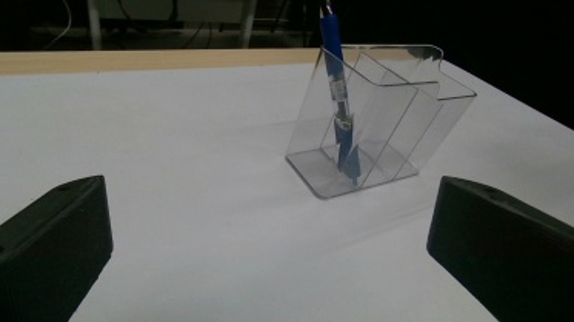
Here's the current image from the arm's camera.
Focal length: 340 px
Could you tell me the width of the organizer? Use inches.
5.2
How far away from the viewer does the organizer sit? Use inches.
8.9
